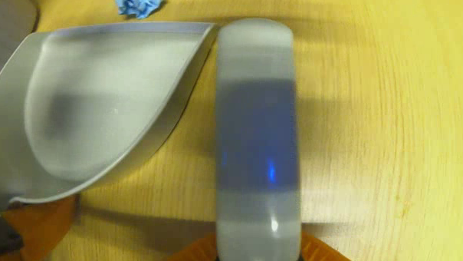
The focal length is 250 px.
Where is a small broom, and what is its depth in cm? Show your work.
Position in the image: (257, 149)
Opposite edges: (217, 214), (299, 214)
Span in pixels = 299 - 217 = 82 px
Actual span ≈ 3.5 cm
Depth = focal length * actual span / span in pixels = 250 * 3.5 / 82 = 10.7 cm
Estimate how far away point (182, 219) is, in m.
0.16
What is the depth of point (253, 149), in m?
0.10
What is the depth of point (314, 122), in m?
0.15
